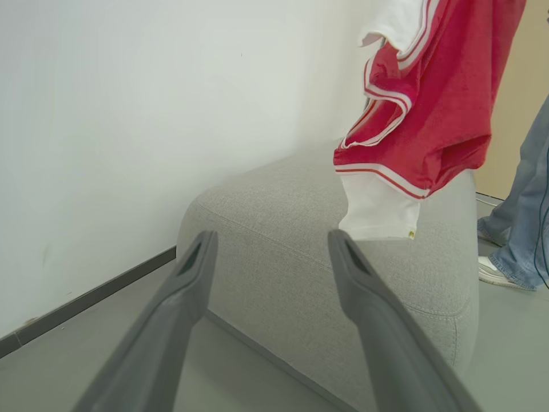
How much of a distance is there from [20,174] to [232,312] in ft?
1.533

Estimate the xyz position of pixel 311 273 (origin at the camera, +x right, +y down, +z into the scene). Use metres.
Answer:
(0.059, 0.108, 0.445)

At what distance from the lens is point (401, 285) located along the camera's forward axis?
1.332ft

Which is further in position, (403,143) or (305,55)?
(305,55)

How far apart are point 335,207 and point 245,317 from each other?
271 mm

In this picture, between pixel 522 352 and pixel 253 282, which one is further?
pixel 522 352

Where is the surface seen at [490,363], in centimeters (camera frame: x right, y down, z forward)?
(54.3, 39.5, 67.7)

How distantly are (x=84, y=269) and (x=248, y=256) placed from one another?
1.486ft

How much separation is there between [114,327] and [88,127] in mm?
462

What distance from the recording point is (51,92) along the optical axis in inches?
19.17

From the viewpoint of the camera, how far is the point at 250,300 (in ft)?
1.679

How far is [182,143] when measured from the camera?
2.538 feet

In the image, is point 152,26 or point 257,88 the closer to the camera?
point 152,26

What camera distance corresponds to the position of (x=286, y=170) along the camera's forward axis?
27.47 inches

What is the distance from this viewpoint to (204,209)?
560mm

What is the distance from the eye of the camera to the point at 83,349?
1.994 ft

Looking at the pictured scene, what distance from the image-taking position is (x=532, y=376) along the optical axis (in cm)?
64.9

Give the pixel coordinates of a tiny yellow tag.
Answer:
[411, 233]
